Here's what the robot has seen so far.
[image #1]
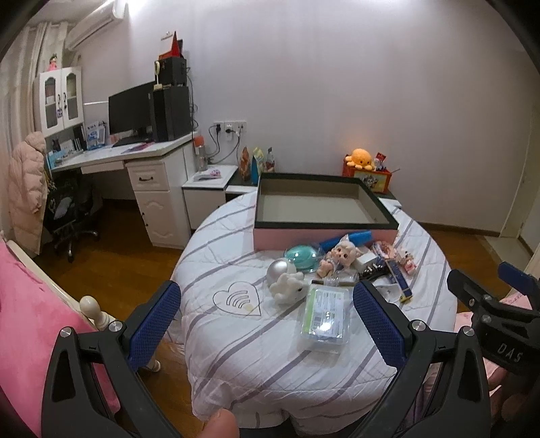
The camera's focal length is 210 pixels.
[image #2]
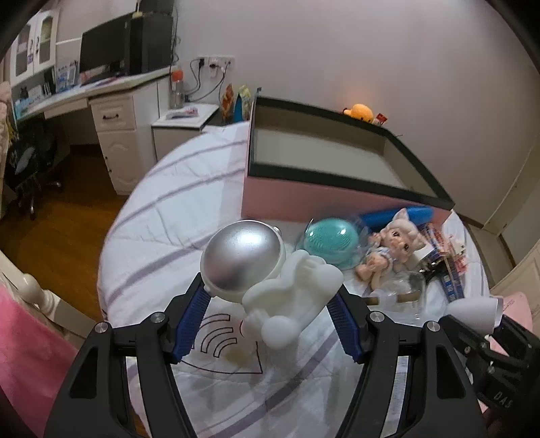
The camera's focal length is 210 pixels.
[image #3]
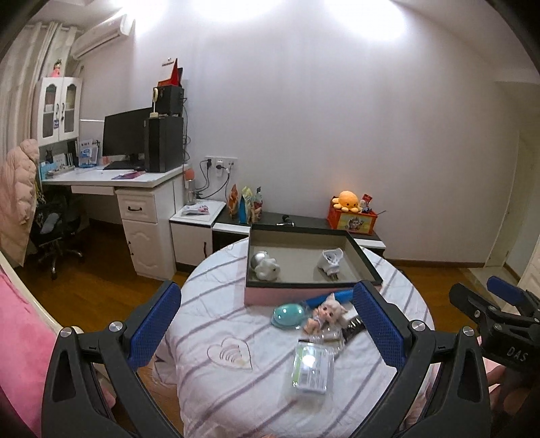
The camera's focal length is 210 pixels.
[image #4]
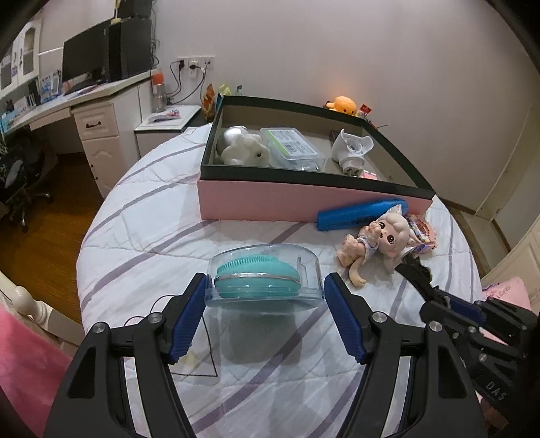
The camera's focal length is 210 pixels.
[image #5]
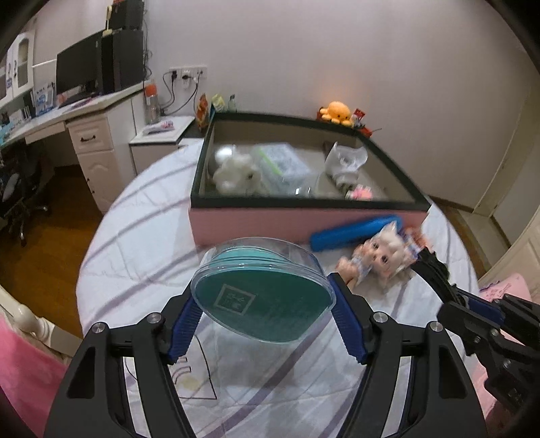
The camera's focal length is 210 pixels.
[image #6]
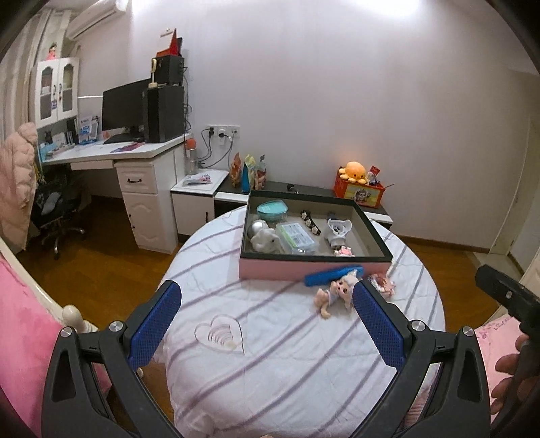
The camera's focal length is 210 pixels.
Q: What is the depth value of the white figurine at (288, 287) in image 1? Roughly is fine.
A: around 259 millimeters
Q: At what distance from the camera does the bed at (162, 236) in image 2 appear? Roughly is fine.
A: around 157 millimeters
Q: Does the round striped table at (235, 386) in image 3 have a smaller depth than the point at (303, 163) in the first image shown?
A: yes
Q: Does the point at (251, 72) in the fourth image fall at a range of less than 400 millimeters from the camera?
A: no
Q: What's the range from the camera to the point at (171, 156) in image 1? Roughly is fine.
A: around 1107 millimeters
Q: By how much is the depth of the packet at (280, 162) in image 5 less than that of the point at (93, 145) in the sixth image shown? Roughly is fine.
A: 969 millimeters
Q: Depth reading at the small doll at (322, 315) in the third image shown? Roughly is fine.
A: around 312 millimeters
